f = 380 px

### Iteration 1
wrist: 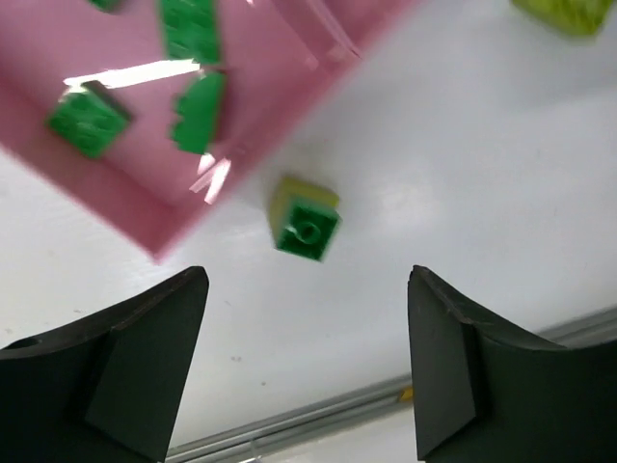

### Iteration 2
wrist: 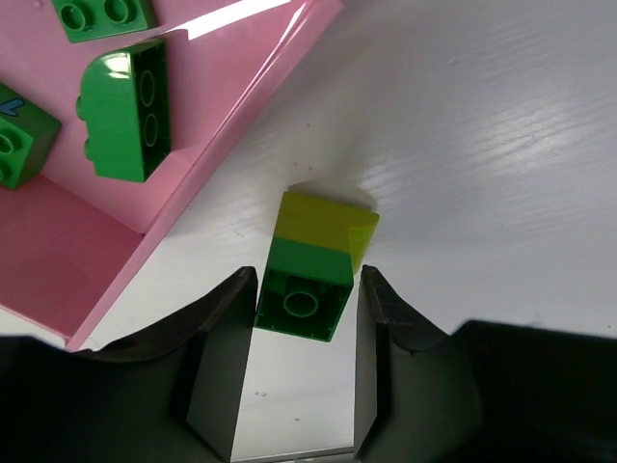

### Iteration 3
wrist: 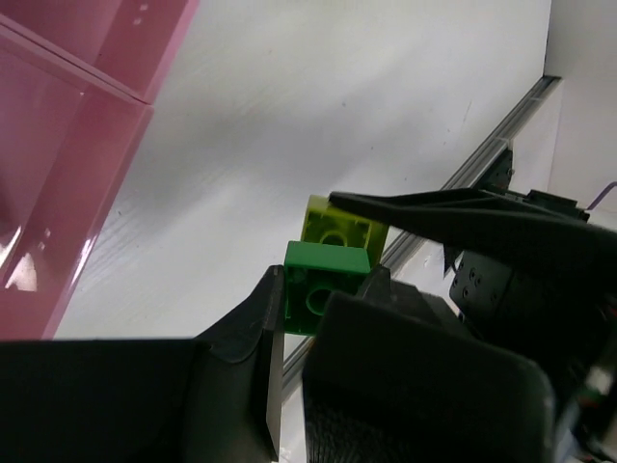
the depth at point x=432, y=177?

47.1 cm

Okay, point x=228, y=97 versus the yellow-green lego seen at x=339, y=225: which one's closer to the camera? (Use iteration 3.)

the yellow-green lego seen at x=339, y=225

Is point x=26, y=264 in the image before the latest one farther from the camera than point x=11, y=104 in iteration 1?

no

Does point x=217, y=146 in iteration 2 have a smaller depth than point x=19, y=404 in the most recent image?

no

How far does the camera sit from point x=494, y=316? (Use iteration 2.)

22.1 cm

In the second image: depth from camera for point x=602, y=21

13.8 cm

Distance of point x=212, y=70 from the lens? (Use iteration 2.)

15.1 cm

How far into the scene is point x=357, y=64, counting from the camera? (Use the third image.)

31.5 cm

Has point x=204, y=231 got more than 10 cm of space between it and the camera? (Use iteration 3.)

yes

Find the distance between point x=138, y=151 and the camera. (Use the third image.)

22.1 cm

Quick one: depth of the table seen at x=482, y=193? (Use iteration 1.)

31.2 cm

